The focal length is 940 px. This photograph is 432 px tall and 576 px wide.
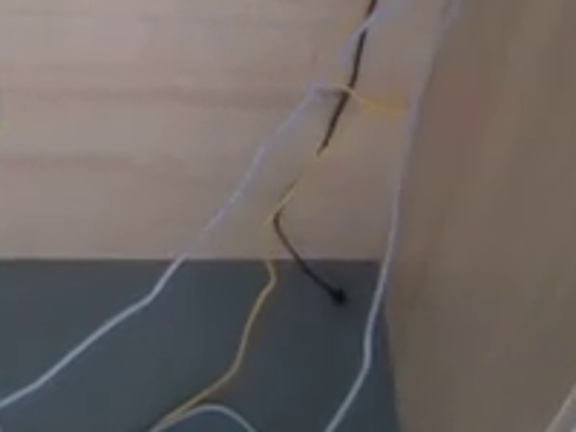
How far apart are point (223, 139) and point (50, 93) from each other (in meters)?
0.198

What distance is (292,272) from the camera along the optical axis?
123.0cm

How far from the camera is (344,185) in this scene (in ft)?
3.739

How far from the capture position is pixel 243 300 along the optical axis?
1.205 m

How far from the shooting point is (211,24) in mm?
941

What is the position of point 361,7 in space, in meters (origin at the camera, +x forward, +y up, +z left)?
(0.927, 0.206, -0.070)

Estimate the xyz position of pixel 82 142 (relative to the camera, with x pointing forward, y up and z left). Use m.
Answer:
(1.074, 0.083, 0.235)

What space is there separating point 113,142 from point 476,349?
1.542 ft

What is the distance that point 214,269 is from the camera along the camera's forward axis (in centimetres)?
122.5

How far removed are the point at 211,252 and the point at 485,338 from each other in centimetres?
49.1

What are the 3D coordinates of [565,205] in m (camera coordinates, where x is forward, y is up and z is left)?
(0.665, 0.007, -0.192)

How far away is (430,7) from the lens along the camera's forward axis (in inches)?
36.16

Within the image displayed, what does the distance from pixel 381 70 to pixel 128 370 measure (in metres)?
0.470

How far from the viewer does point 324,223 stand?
120.0 cm

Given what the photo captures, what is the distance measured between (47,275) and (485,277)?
0.600 meters

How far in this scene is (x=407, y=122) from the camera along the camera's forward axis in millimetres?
1057

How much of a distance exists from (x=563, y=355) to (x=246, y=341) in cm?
56.6

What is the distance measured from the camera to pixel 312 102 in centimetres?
103.5
